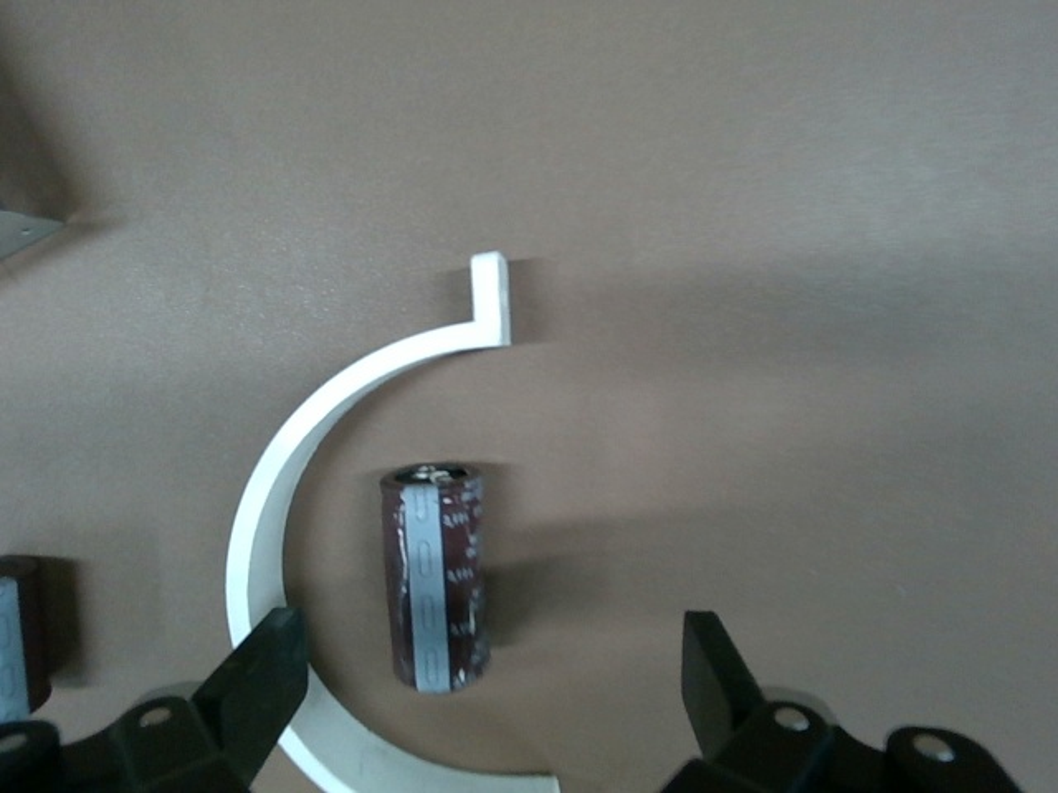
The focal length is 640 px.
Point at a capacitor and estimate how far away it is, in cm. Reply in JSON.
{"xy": [432, 499], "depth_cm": 17.6}
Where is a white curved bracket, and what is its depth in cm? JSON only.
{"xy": [336, 750], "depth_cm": 20.1}
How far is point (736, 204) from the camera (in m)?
0.189
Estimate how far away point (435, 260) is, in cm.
19.3
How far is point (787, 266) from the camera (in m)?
0.191
